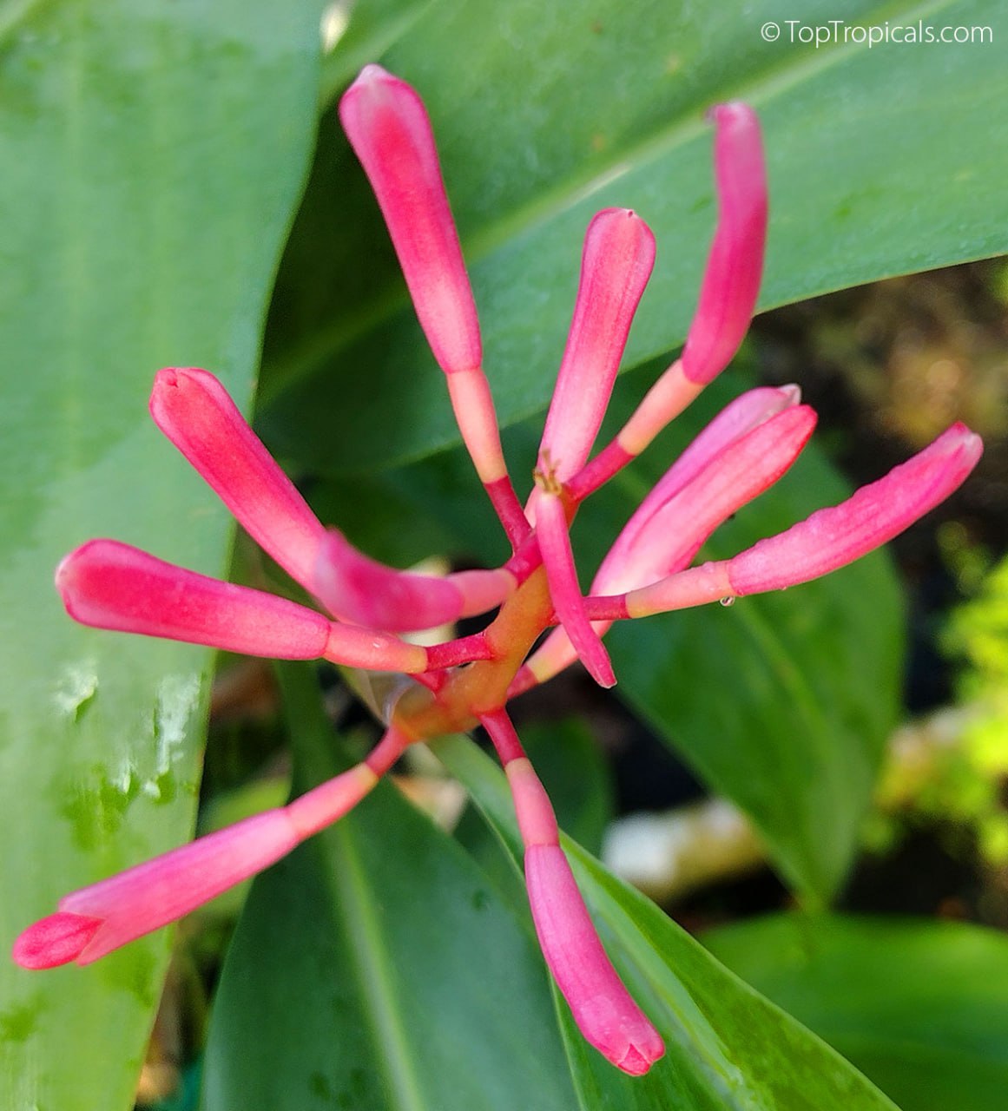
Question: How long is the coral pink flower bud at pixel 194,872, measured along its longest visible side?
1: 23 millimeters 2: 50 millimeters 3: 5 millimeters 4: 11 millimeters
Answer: 2

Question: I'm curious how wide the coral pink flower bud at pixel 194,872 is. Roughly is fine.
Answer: 7 millimeters

